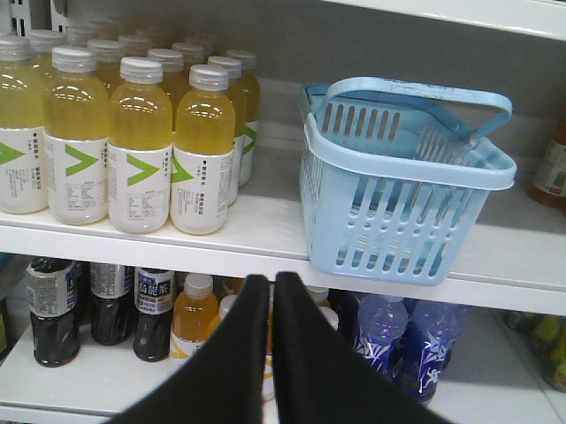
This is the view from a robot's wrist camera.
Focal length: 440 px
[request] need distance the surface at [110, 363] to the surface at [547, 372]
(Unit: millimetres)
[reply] 755 millimetres
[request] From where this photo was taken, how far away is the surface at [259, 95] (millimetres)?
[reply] 594 millimetres
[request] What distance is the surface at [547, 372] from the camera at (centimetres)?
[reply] 79.0 centimetres
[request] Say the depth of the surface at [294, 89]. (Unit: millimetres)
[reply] 770 millimetres
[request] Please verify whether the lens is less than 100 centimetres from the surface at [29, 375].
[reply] yes
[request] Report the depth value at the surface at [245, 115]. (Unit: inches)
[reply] 21.3 inches
